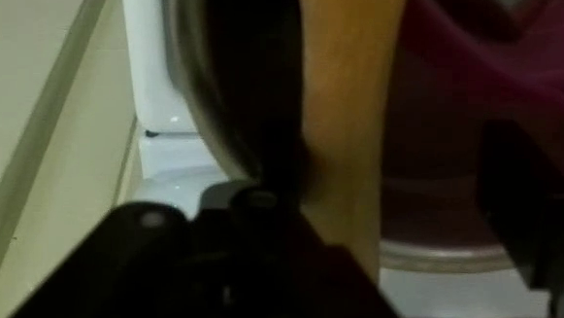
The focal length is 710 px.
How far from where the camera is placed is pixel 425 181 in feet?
0.72

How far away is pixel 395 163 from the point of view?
21.7cm

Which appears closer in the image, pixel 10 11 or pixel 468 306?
pixel 468 306

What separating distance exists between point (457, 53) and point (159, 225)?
0.07 m

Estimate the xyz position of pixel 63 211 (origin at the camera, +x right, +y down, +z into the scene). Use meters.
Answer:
(-0.135, 0.032, 0.440)

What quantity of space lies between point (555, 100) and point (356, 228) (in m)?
0.05

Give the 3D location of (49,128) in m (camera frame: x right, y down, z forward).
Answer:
(-0.167, -0.022, 0.503)

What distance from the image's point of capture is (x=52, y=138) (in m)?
0.50

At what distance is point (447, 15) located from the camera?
15.9cm

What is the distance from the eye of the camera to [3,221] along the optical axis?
0.42 m

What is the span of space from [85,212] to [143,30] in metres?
0.18

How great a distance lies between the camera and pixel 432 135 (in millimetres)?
214

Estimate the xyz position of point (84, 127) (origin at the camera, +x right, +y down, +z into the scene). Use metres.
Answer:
(-0.142, -0.023, 0.508)

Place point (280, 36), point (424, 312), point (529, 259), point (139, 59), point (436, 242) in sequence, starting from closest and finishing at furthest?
point (529, 259), point (280, 36), point (436, 242), point (424, 312), point (139, 59)

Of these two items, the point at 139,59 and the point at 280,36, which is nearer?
the point at 280,36

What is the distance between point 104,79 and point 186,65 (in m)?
0.43

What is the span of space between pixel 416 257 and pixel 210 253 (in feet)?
0.32

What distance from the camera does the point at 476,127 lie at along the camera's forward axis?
0.21 m

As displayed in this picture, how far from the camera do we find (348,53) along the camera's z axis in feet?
0.45

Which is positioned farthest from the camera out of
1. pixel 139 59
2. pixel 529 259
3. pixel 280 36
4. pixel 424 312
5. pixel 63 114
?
pixel 63 114

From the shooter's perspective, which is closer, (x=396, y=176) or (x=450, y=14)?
(x=450, y=14)

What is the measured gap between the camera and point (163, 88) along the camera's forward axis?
309mm
